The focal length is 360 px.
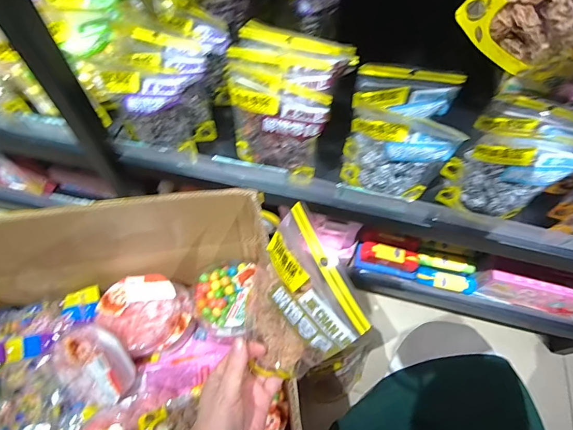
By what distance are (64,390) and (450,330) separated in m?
0.66

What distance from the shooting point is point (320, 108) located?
38.9 centimetres

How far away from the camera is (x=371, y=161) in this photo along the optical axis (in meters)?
0.46

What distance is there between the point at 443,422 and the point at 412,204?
0.26 m

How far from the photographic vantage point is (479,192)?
46.4cm

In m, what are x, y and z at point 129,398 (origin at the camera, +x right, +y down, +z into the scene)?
(-0.268, 0.312, 0.641)

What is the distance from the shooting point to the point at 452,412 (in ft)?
1.38

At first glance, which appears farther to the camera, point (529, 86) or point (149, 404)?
point (149, 404)

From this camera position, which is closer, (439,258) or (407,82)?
(407,82)

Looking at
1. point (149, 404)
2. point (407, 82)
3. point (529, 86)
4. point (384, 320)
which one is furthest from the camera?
point (384, 320)

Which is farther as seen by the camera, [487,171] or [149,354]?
[149,354]

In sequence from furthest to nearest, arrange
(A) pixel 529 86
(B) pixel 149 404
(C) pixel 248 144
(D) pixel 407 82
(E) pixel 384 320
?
(E) pixel 384 320, (B) pixel 149 404, (A) pixel 529 86, (C) pixel 248 144, (D) pixel 407 82

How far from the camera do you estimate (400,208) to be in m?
0.49

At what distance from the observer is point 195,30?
474 millimetres

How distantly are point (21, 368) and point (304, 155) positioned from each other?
62.8 cm

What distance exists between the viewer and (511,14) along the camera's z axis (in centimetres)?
27.6

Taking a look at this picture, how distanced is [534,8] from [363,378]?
71.4 centimetres

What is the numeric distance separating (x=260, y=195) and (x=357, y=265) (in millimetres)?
275

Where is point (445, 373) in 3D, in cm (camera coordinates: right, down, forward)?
(19.4, 19.2, 44.3)

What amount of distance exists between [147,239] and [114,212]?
10.5 cm

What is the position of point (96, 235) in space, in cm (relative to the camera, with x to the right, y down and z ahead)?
(-28.7, 3.1, 56.1)

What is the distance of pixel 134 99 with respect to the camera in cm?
43.7

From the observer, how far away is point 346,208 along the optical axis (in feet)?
1.70
